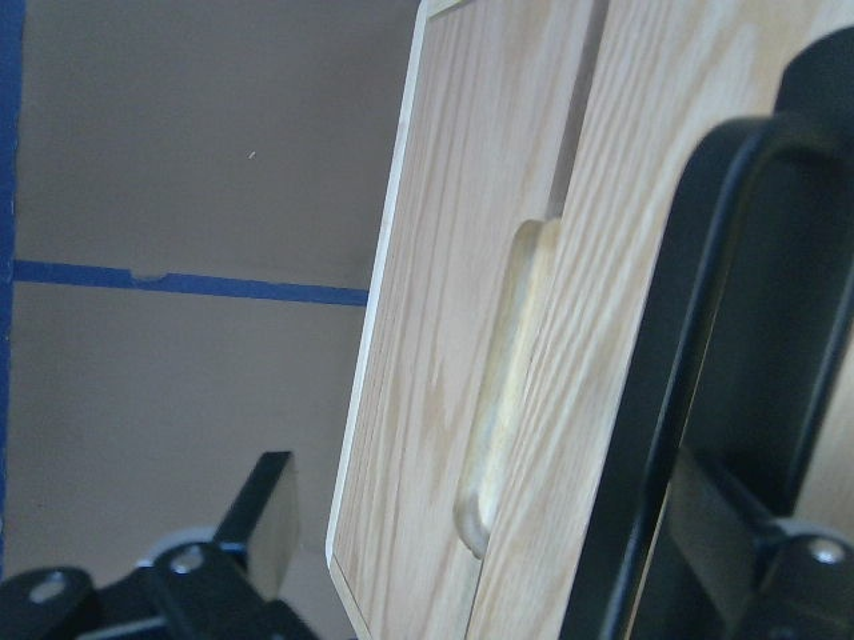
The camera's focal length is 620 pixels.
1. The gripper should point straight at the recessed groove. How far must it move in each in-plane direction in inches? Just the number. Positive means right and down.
(+0.6, -0.2)
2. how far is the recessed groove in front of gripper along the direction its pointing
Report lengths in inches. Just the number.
2.6
